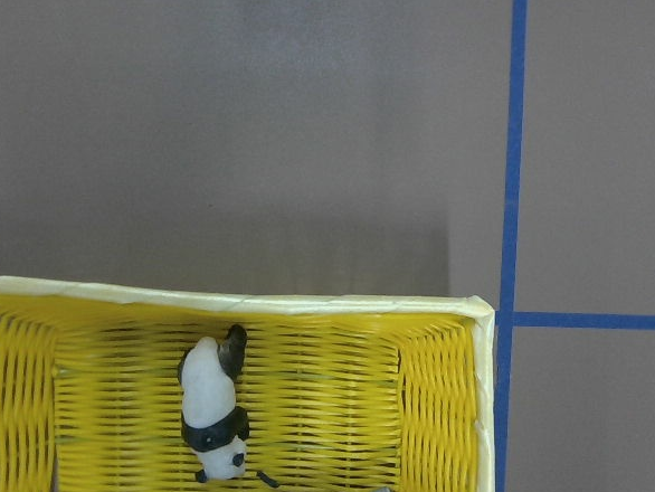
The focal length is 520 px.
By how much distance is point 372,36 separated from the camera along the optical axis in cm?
33.8

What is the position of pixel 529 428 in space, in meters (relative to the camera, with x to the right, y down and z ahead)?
(0.138, 0.125, 0.356)

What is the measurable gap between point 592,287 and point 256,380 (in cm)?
23.7

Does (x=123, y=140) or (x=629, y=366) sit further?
(x=629, y=366)

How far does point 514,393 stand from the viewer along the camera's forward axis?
0.35 meters

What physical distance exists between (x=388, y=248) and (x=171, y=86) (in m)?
0.17

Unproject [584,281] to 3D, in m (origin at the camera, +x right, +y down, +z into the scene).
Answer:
(0.177, 0.024, 0.357)

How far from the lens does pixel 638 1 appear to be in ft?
1.16

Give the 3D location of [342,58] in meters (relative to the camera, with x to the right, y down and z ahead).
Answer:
(0.010, -0.123, 0.337)

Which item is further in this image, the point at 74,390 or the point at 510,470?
the point at 510,470

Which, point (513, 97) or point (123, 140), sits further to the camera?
point (513, 97)

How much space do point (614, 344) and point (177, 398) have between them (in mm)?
297

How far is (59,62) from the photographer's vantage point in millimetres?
321

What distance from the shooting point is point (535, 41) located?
1.144 feet

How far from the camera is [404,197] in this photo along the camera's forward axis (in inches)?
13.52

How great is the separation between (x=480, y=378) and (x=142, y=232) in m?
0.22

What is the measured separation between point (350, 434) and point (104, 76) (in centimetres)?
27.7

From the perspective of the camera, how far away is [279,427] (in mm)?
331

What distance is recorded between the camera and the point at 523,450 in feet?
1.17

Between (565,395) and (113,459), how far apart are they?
0.30m

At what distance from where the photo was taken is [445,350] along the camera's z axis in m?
0.29
